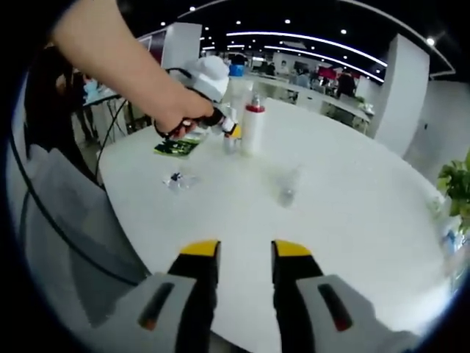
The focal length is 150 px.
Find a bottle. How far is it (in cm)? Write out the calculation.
Pixel: (253, 115)
Opposite edges: (241, 122), (262, 125)
Size in pixels = √((262 − 241)² + (125 − 122)²) = 21 px
True size ≈ 5.0 cm
Depth = focal length × true size ÷ size in pixels = 150 × 5.0 ÷ 21 = 35.7 cm
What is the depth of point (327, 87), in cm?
322.5
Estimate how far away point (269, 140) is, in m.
0.484
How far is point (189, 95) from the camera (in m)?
0.182
